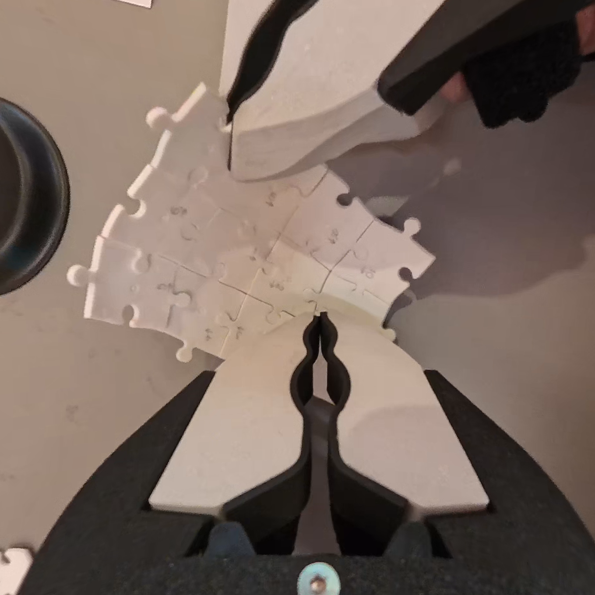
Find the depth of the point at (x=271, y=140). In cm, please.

It's about 9.7 centimeters away.

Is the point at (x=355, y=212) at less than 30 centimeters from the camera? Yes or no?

Yes

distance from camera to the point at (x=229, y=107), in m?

0.103 meters or so.

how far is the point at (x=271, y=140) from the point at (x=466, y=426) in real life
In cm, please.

About 8.4 centimeters.

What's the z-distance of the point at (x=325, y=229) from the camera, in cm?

I'd say 13.9 centimeters.

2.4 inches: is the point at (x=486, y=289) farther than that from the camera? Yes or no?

Yes

